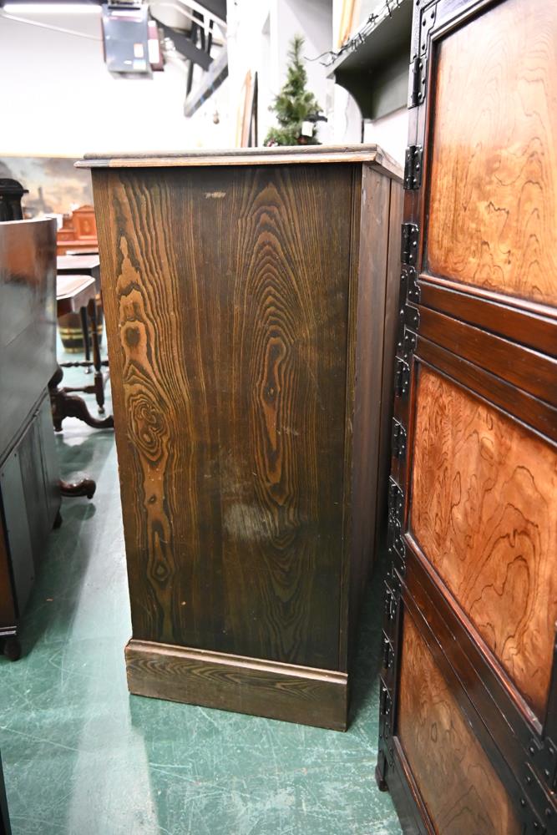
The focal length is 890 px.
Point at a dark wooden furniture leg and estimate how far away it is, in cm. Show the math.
Position in the image: (96, 357)
Edge pixels: (92, 300), (101, 413)
Apparent span = √((101 - 92)² + (413 - 300)²) = 113 px
Physical span ≈ 50.7 cm
Distance = focal length · physical span / apparent span = 890 · 50.7 / 113 = 399.3 cm
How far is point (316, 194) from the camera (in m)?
1.74
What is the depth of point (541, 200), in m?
1.27
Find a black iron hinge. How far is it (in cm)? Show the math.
Position in the image: (417, 81)
Edge pixels: (414, 106), (420, 57)
Apparent span = √((420 - 414)² + (106 - 57)²) = 49 px
Physical span ≈ 8.4 cm
Distance = focal length · physical span / apparent span = 890 · 8.4 / 49 = 152.6 cm
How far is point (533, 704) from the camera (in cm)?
132.9
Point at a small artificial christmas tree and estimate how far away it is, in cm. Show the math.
Position in the image: (295, 105)
Edge pixels: (292, 144), (298, 35)
Apparent span = √((298 - 292)² + (144 - 35)²) = 109 px
Physical span ≈ 38.0 cm
Distance = focal length · physical span / apparent span = 890 · 38.0 / 109 = 310.3 cm
